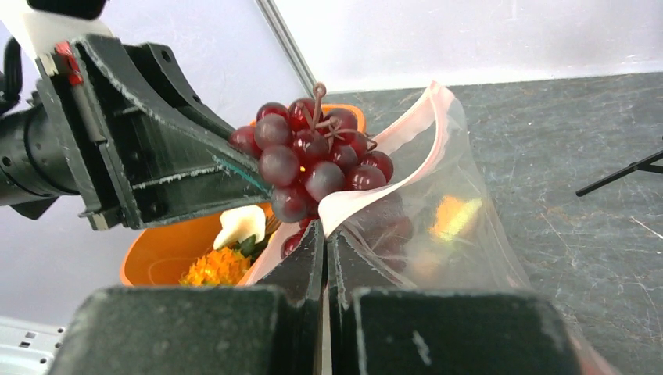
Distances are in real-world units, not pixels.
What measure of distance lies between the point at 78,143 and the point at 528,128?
0.597m

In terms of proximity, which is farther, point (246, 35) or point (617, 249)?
point (246, 35)

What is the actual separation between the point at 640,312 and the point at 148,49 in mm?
475

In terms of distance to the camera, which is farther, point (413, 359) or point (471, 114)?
point (471, 114)

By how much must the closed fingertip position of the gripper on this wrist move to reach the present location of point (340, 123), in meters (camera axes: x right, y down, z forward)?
(0.007, -0.050, 0.022)

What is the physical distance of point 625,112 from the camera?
49.0 centimetres

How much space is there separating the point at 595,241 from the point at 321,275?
1.412ft

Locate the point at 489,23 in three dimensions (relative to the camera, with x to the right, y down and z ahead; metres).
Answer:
(0.295, -0.306, 0.621)

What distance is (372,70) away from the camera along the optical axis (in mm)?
856

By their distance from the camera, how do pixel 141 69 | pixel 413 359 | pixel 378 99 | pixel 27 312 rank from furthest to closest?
pixel 378 99 → pixel 27 312 → pixel 141 69 → pixel 413 359

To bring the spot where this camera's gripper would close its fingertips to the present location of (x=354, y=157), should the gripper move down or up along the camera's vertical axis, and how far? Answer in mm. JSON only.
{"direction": "up", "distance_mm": 32}

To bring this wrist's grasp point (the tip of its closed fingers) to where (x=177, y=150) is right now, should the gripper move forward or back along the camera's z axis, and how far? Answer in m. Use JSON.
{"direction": "forward", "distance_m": 0.023}

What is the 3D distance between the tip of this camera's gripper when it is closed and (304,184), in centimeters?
2.6

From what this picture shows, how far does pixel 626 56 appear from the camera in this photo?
0.545m

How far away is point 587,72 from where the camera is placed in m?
0.581

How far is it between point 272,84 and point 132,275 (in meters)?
0.624

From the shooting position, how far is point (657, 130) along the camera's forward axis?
449 millimetres

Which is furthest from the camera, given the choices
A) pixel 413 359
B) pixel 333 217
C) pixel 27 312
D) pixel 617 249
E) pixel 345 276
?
pixel 27 312

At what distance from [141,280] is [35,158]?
35.0cm

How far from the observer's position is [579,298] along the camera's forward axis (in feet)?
1.171

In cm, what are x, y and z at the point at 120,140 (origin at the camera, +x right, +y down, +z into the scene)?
(-10.3, -2.4, 16.5)

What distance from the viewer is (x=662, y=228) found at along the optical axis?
1.208ft

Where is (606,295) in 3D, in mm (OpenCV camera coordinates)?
(287, 111, 348)

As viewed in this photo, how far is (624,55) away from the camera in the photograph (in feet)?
1.788

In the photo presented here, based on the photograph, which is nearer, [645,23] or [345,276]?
[345,276]

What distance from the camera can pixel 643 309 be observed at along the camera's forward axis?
0.328 meters

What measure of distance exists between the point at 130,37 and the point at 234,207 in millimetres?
675
